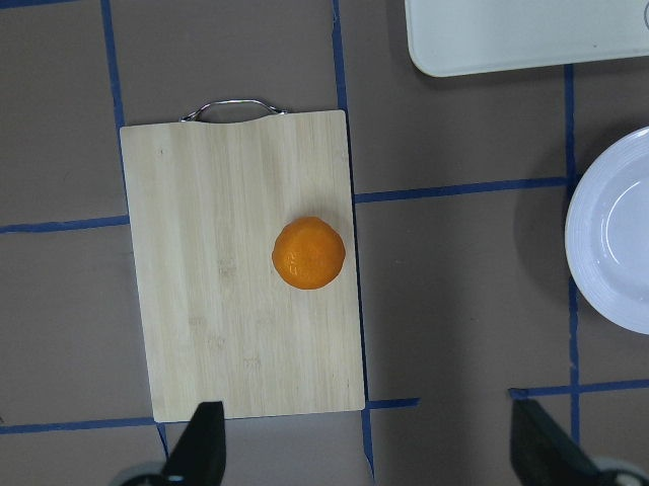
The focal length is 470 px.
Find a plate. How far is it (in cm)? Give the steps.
Position in the image: (606, 223)
Edge pixels: (606, 150), (606, 317)
Span in the image = 317 - 150 = 167 px
Physical span ≈ 17.6 cm
Depth = focal length * physical span / span in the image = 470 * 17.6 / 167 = 49.5 cm
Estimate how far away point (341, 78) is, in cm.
50.0
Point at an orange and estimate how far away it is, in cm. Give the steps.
Position in the image: (309, 248)
Edge pixels: (283, 229), (333, 279)
Span in the image = sqrt((333 - 283)^2 + (279 - 229)^2) = 71 px
Physical span ≈ 7.0 cm
Depth = focal length * physical span / span in the image = 470 * 7.0 / 71 = 46.3 cm
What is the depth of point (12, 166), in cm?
51.5
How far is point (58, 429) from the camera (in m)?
0.553
